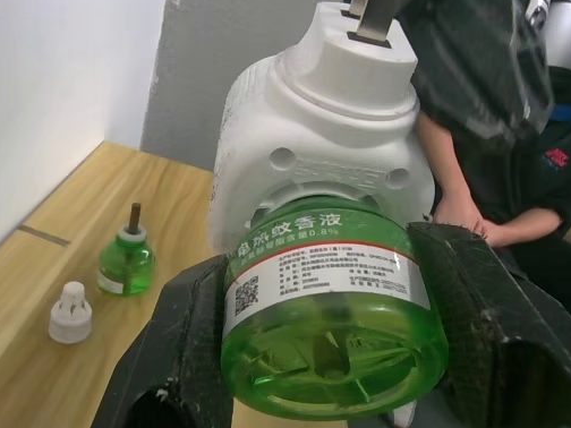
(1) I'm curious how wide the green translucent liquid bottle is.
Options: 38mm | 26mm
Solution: 38mm
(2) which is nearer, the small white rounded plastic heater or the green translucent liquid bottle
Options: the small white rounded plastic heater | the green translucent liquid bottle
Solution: the green translucent liquid bottle
